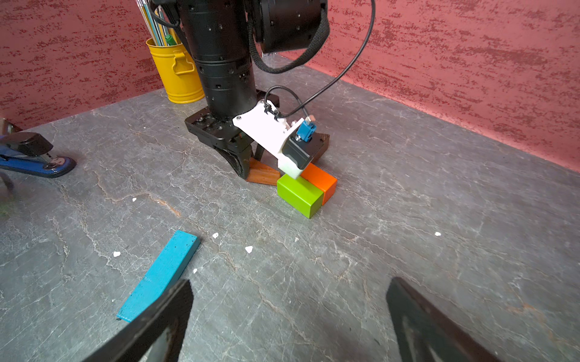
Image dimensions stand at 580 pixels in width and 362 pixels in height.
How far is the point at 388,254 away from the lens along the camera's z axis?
0.803 feet

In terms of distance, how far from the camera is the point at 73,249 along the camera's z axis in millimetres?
249

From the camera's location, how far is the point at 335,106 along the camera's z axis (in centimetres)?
47.9

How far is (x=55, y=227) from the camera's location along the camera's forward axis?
26.9 centimetres

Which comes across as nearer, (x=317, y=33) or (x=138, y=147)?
(x=317, y=33)

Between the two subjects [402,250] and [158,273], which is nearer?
[158,273]

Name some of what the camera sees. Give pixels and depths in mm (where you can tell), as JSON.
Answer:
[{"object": "yellow pencil cup", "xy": [175, 75], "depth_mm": 447}, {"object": "blue stapler", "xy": [37, 156]}]

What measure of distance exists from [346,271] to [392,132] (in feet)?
0.97

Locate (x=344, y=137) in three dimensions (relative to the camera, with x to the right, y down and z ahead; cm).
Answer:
(11.3, -7.3, 40.0)

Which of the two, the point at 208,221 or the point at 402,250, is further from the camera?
the point at 208,221

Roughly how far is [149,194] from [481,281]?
0.44 m

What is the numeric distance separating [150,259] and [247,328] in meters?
0.14

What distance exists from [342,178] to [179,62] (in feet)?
1.33

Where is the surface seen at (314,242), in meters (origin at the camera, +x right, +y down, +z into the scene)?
(0.035, 0.077, 0.255)

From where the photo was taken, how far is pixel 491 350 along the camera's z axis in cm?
18.6

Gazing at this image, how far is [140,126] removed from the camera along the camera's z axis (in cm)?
42.5

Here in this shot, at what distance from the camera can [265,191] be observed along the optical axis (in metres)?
0.31

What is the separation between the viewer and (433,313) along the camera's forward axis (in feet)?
0.24
